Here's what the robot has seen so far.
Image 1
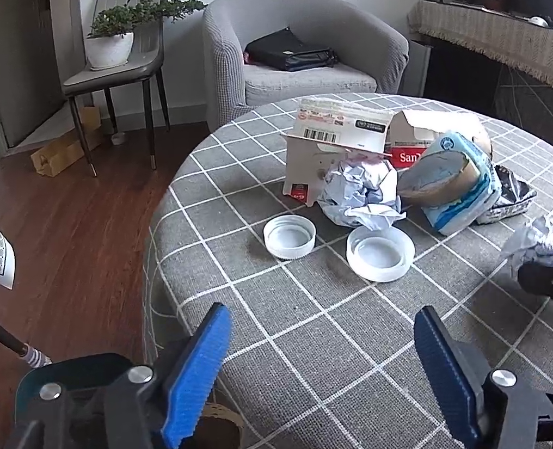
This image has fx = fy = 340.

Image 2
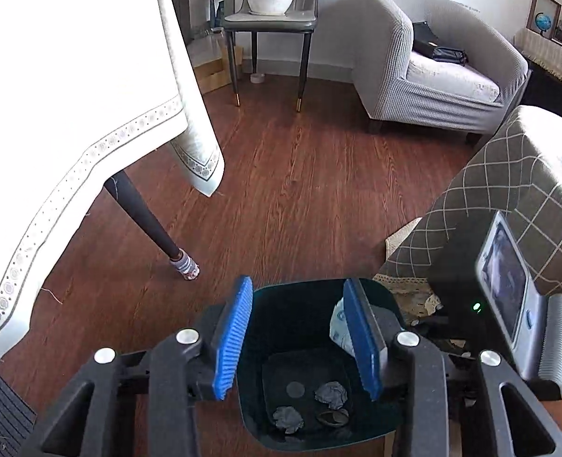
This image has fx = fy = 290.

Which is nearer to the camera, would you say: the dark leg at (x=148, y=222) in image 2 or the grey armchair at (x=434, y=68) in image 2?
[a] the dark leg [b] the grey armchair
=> a
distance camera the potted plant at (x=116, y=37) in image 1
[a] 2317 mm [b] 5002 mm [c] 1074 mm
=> c
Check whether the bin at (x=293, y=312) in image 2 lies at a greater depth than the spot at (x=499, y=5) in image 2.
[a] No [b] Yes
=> a
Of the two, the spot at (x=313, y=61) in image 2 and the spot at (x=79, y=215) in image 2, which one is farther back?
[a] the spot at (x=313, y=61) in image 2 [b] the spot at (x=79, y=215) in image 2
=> a
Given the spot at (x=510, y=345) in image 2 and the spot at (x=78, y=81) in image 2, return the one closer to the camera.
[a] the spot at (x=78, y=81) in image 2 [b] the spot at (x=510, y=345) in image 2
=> b
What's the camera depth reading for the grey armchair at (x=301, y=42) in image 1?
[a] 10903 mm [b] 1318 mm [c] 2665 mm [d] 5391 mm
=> b
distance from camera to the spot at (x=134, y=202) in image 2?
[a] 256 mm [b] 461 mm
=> b
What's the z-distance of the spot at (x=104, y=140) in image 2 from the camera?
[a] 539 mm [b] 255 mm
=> b
